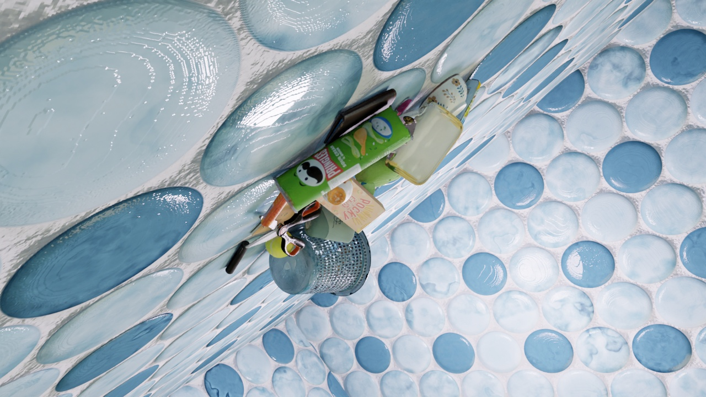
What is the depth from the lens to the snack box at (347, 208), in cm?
109.6
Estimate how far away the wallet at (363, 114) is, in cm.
86.0
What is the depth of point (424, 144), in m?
1.00
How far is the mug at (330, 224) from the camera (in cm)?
120.2
